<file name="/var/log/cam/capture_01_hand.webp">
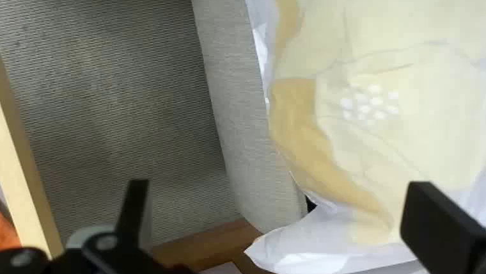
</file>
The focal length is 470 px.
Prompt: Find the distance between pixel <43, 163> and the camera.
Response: About 108.7 centimetres.

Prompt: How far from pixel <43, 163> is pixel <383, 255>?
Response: About 77.8 centimetres.

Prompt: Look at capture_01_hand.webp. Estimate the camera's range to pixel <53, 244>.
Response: About 44.3 centimetres.

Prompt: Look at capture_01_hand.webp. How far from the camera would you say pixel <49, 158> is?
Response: About 109.0 centimetres.

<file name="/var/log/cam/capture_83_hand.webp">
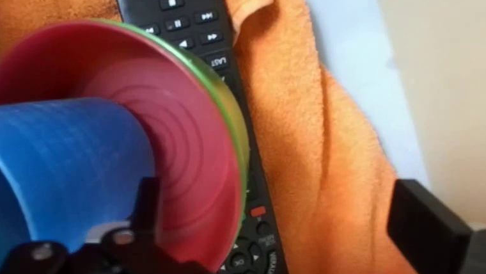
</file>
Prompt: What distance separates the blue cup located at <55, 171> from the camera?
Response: About 13.8 centimetres.

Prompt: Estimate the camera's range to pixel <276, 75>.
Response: About 25.1 centimetres.

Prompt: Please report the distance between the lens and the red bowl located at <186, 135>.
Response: About 19.7 centimetres.

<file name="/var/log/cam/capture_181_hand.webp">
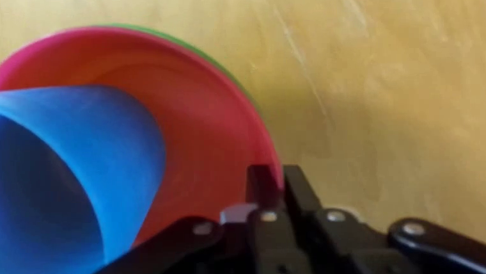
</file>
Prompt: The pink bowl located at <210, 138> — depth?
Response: About 20.1 centimetres.

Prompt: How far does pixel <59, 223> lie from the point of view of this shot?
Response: About 18.8 centimetres.

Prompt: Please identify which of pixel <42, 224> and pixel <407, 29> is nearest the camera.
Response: Pixel <42, 224>.

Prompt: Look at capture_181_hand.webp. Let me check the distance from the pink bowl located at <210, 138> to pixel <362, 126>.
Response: About 9.4 centimetres.

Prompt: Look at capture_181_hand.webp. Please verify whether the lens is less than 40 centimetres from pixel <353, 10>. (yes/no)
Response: Yes.

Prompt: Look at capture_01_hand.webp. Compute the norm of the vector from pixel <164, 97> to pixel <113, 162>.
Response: About 20.8 centimetres.

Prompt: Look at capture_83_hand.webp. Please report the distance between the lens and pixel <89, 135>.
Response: About 16.1 centimetres.

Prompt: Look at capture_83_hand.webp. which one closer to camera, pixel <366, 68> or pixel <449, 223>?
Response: Pixel <449, 223>.

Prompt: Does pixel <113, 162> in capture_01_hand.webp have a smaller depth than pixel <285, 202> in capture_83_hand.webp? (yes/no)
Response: No.

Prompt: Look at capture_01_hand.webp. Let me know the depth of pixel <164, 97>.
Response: About 117.3 centimetres.

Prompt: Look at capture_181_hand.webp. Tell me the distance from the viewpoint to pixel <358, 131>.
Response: About 25.7 centimetres.

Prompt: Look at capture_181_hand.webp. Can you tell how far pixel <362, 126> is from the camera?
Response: About 25.6 centimetres.

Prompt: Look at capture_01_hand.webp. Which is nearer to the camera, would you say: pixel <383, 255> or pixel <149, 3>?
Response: Pixel <383, 255>.

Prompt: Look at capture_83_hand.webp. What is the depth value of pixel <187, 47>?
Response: About 22.4 centimetres.

